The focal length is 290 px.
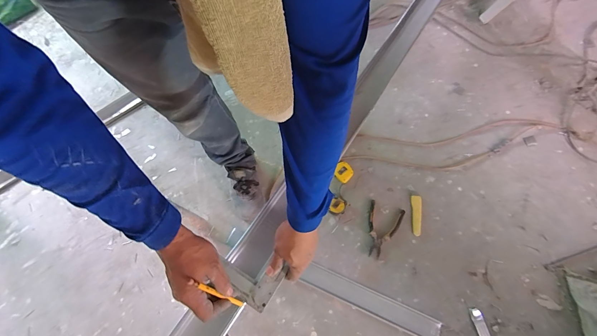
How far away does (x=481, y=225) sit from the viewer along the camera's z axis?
3.196ft

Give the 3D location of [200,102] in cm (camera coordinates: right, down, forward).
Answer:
(-24.8, -16.6, 72.4)

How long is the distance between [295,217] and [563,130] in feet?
3.879

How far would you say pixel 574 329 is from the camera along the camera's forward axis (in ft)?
2.866

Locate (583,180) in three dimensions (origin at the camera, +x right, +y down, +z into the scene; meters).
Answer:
(1.006, 0.045, 1.008)

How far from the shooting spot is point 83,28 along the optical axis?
0.440 m

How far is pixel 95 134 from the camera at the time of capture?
32.9cm

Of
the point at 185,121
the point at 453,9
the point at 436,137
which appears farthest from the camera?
the point at 453,9

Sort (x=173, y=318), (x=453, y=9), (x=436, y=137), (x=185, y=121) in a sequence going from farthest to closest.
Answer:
(x=453, y=9), (x=436, y=137), (x=173, y=318), (x=185, y=121)

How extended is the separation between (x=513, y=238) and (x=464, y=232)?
16.3 centimetres

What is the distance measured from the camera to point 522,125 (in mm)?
1064

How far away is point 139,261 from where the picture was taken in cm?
99.1

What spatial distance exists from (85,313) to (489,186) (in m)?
1.420

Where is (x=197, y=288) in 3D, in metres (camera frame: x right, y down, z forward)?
(-0.135, 0.162, 0.384)

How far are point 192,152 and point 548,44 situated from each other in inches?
59.17

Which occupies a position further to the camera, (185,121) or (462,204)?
(462,204)

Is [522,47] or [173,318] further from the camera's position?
[522,47]

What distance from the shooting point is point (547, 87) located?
3.581 feet

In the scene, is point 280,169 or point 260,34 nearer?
point 260,34

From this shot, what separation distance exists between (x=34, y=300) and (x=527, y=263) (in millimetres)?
1620

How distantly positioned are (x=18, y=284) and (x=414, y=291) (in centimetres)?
131.7

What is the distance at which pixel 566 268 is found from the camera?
919 millimetres

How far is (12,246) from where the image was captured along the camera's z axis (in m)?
1.004
